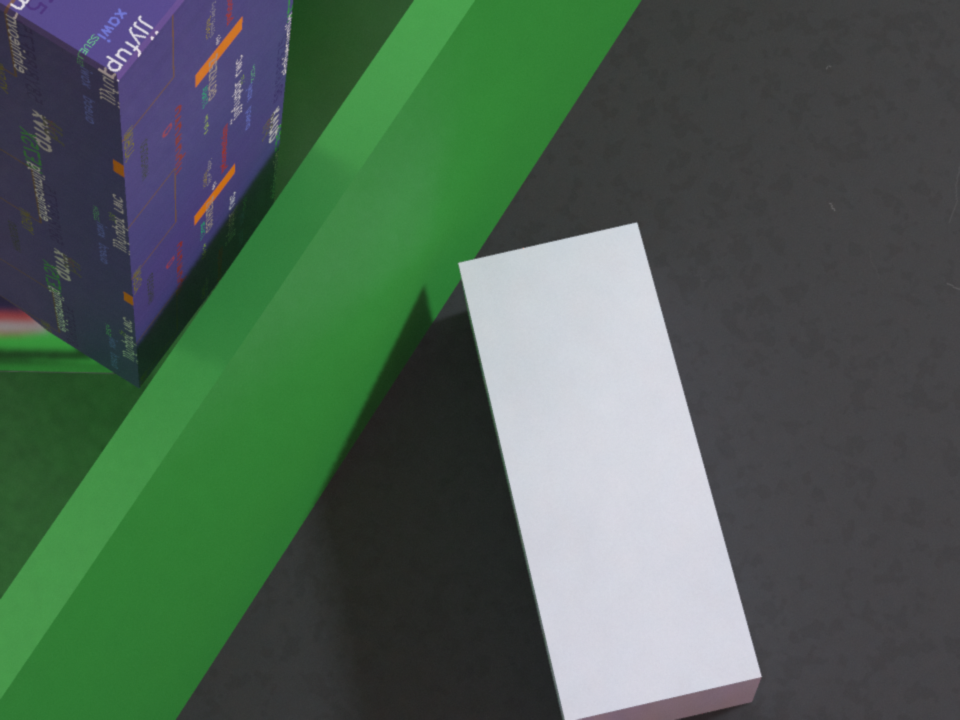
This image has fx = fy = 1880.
* **the point at 9,161-to-block located at 608,482 depth gap:** 4.4 inches
* **the point at 244,29-to-point at 661,480 depth gap:** 4.8 inches
* **the point at 573,507-to-point at 887,0 depth gap:** 3.4 inches
* **the point at 235,213 depth from viewpoint:** 17.6 inches
